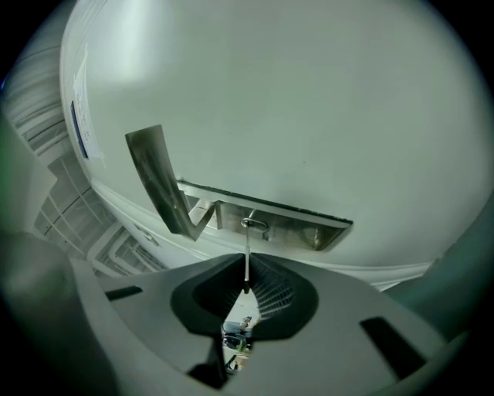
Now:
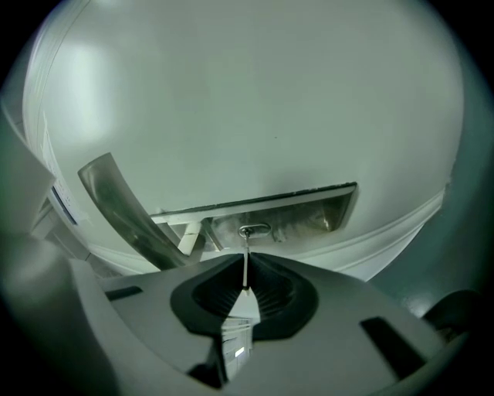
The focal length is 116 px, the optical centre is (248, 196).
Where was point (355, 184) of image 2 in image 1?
[351, 223]
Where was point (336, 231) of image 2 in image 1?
[319, 252]
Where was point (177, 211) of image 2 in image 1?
[194, 184]
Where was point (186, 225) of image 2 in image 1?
[199, 199]
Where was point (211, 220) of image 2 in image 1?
[222, 203]
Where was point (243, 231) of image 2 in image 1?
[245, 222]
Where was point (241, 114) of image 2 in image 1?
[283, 130]
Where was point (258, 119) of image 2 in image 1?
[295, 140]
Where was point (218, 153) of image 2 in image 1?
[250, 154]
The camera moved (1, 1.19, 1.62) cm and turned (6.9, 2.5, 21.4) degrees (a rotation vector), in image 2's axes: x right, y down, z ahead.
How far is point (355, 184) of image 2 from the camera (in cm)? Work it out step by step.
Match in image 1: (351, 223)
Lens distortion: too large to triangulate
Estimated depth ~ 10.4 cm
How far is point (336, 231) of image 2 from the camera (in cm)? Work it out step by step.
Match in image 1: (319, 252)
Lens distortion: too large to triangulate
Estimated depth ~ 14.6 cm
